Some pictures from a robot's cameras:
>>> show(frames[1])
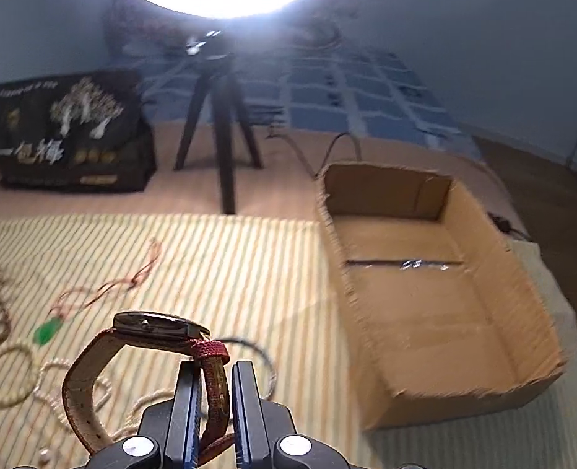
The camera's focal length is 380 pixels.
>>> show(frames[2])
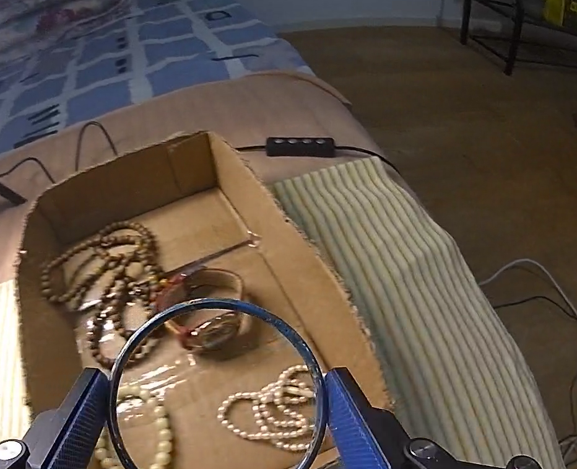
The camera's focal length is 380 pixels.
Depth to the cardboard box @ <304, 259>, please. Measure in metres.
0.228

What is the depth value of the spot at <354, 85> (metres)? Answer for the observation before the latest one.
0.935

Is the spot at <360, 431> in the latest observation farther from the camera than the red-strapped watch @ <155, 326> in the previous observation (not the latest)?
no

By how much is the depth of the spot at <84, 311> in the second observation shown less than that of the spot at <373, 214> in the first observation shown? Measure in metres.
0.179

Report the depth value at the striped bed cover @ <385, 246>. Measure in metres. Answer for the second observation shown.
0.296

